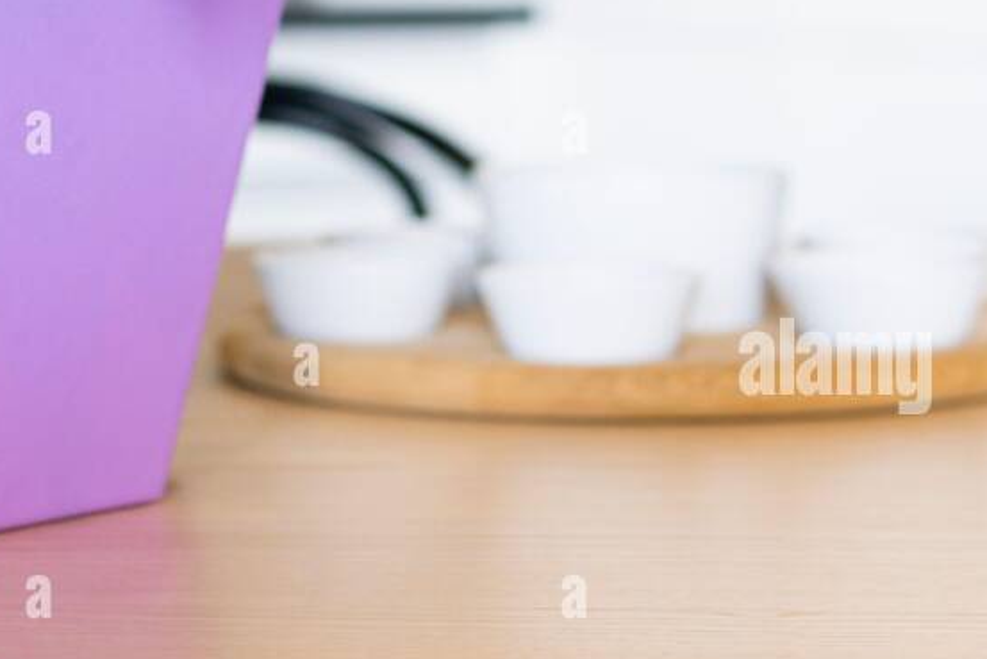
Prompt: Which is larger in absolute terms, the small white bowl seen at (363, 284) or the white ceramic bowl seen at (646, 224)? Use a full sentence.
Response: When the small white bowl seen at (363, 284) is compared to the white ceramic bowl seen at (646, 224), the one with the greater longest dimension is the white ceramic bowl.

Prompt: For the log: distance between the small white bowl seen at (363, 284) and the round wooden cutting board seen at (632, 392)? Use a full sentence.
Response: The small white bowl seen at (363, 284) and the round wooden cutting board seen at (632, 392) sit about 13 centimetres from each other.

